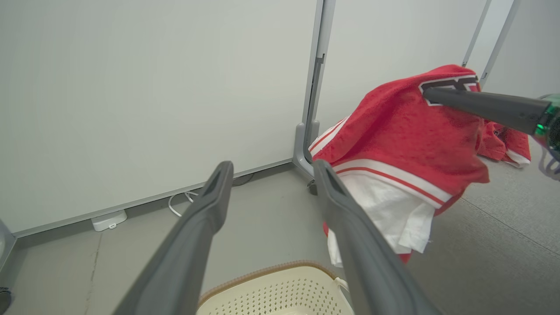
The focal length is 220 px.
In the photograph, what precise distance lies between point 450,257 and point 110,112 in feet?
2.620

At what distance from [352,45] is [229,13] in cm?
48.0

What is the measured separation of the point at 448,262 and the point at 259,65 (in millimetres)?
665

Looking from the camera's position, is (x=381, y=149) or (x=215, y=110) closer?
(x=381, y=149)

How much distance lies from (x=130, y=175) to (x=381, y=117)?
2.268 feet

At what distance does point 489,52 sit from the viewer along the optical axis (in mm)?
1082

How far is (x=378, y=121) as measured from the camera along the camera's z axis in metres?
0.204

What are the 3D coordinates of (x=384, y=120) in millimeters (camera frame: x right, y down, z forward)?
(101, -29, 204)

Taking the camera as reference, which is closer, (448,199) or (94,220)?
(448,199)

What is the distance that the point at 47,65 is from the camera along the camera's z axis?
42.6 centimetres

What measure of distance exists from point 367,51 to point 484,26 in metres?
0.811

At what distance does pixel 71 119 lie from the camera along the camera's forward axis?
0.491 m

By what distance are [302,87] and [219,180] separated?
75.2 cm

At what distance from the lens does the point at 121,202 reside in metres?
0.645

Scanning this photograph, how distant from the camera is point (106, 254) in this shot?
1.911ft

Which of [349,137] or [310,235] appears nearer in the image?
[349,137]

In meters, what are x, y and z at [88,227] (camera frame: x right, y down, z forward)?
(-0.610, 0.245, 0.653)

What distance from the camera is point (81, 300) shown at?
47.5 cm

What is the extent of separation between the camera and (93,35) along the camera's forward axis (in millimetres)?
445

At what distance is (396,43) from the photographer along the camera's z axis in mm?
902

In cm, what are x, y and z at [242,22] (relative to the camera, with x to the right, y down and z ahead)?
(-10.4, -35.9, 58.7)

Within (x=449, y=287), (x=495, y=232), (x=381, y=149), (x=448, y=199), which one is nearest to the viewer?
(x=448, y=199)

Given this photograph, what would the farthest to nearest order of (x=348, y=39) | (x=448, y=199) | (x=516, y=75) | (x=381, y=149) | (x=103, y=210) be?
(x=516, y=75) > (x=348, y=39) > (x=103, y=210) > (x=381, y=149) > (x=448, y=199)
